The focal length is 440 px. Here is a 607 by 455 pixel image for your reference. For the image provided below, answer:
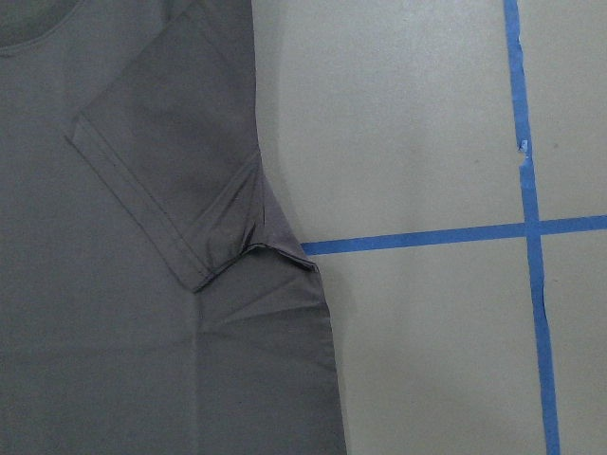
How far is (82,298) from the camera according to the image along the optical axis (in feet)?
1.166

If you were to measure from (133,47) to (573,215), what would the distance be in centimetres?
35.8

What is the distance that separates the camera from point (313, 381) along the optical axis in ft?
1.087

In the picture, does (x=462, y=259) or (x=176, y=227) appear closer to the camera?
(x=462, y=259)

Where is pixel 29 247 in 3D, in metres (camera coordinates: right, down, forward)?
(-0.227, 0.018, 0.362)

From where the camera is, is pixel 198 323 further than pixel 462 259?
Yes

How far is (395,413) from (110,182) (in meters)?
0.284

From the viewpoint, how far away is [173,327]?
0.345 meters

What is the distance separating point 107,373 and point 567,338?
0.348 metres

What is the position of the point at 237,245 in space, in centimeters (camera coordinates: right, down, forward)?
(-5.1, 1.5, 33.5)

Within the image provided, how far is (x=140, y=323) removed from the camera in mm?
349

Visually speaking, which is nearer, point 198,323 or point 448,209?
point 448,209

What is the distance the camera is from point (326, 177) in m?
0.332

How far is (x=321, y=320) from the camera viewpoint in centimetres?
32.9

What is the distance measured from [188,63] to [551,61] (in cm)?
27.0

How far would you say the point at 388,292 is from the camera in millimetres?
325

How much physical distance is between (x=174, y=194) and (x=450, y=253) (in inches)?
8.48

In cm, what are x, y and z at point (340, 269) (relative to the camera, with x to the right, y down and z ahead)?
(2.7, 3.3, 33.0)

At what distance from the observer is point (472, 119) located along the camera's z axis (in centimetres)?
31.8

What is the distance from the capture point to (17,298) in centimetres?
36.3

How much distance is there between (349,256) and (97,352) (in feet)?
0.713
